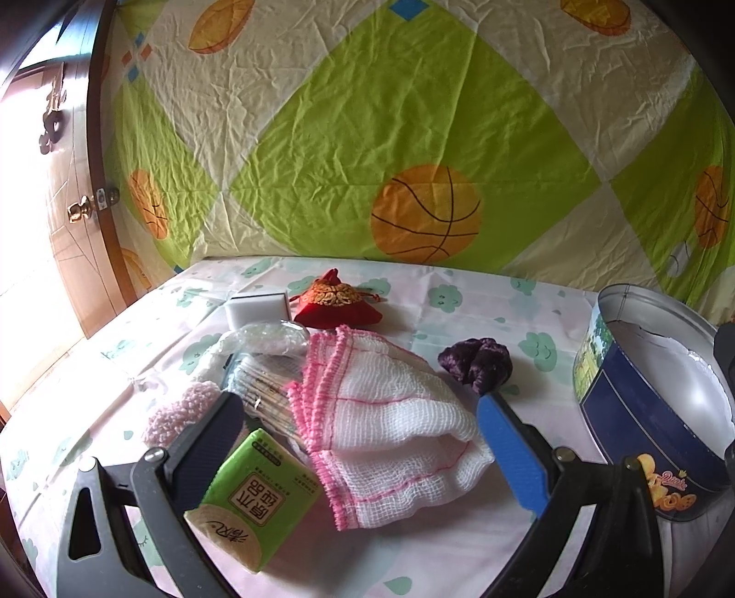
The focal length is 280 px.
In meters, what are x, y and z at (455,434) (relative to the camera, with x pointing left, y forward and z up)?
(-0.051, 0.132, -0.063)

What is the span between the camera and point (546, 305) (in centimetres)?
30.8

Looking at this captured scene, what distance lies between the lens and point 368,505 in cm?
11.8

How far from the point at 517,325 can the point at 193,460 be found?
1.025 feet

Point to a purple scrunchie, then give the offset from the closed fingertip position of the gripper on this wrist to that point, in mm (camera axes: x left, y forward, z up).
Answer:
(477, 363), offset (-87, 61, -1)

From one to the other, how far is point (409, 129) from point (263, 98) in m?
0.21

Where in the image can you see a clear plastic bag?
(262, 338)

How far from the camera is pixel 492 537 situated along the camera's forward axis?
0.11 meters

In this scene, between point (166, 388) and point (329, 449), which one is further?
point (166, 388)

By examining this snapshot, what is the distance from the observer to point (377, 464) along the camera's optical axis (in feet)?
0.44

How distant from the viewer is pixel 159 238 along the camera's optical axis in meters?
0.50

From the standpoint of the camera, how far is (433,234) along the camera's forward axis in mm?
360

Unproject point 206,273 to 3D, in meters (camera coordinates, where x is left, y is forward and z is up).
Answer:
(0.279, 0.456, 0.074)

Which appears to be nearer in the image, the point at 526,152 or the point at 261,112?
the point at 526,152

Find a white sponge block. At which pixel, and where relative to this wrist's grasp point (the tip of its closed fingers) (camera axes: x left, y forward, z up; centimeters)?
(255, 308), offset (9.0, 10.2, 4.0)

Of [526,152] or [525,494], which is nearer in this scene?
[525,494]

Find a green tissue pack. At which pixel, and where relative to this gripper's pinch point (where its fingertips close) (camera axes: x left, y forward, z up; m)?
[255,497], offset (0.051, -0.019, -0.056)

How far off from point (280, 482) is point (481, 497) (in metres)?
0.12

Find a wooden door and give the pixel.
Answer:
(69, 207)

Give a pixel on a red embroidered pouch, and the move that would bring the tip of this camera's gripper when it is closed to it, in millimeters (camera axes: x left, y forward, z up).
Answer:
[337, 303], offset (20, 141, 45)

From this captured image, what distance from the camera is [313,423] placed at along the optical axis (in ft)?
0.45

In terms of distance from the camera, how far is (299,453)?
0.15m

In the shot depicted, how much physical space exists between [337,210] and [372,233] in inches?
2.29
